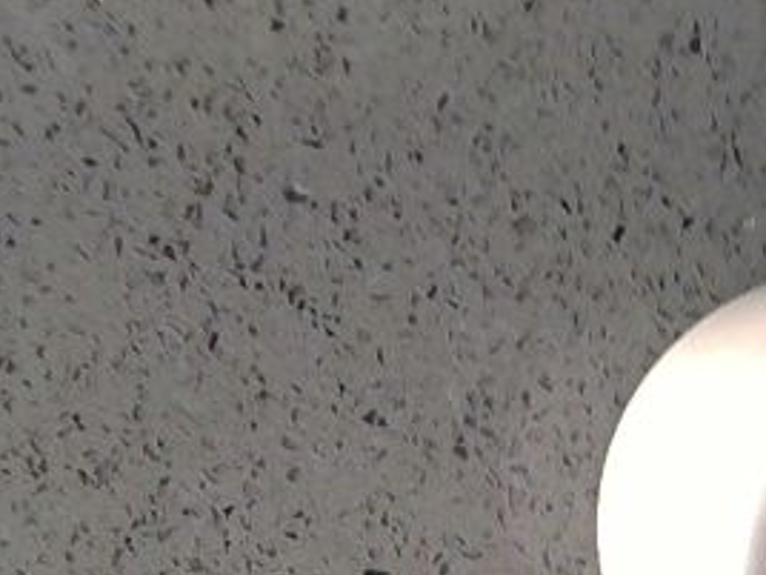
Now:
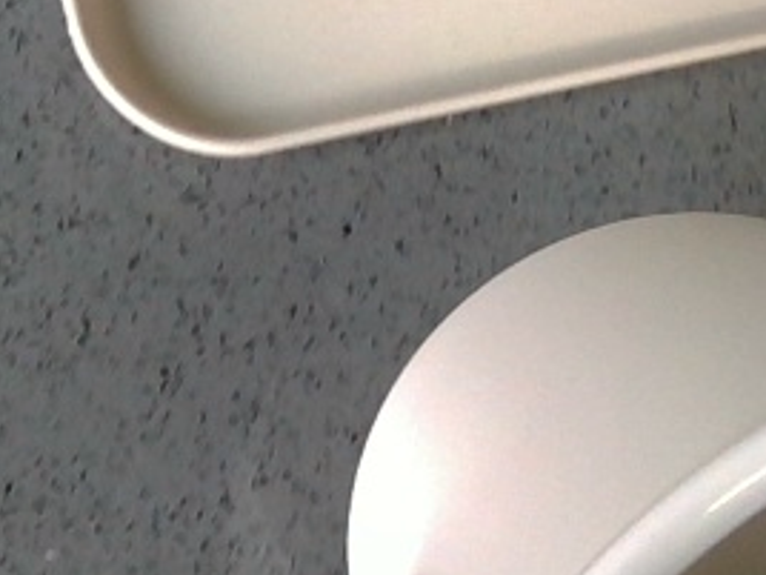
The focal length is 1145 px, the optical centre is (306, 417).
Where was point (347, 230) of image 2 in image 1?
out of view
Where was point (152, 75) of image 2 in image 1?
out of view
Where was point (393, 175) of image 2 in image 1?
out of view
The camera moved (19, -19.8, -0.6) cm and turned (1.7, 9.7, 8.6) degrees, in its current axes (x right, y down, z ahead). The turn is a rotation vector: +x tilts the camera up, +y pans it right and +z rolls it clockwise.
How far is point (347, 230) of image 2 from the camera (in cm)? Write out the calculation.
Same point in image 1: out of view, so can't triangulate
Depth ≈ 24.8 cm
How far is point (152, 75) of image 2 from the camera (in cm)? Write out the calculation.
Same point in image 1: out of view, so can't triangulate
Depth ≈ 24.1 cm
